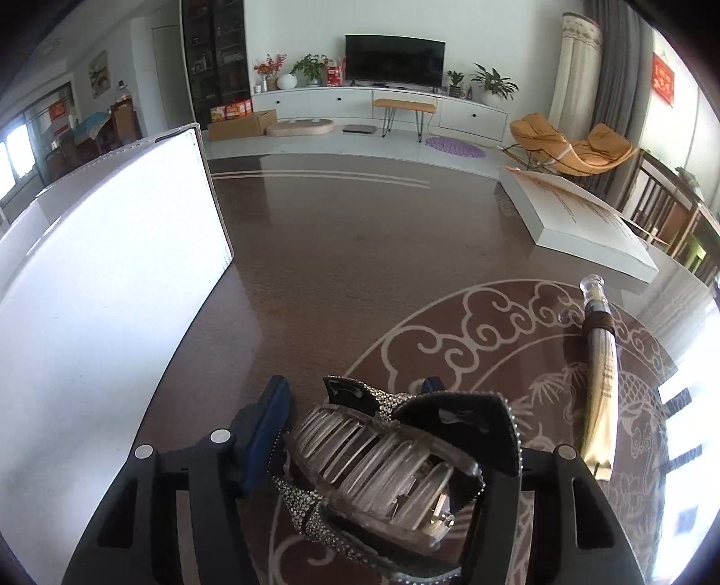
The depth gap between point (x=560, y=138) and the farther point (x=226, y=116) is 96.7 cm.
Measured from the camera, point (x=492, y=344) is 14.6 cm away.
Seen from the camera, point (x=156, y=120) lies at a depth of 250.9 cm.
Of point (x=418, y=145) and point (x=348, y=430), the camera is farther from point (x=418, y=145).
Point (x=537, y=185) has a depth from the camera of 24.0 cm.
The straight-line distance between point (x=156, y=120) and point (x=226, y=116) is 187.6 cm.
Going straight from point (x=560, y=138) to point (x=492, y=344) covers 181.6 cm.
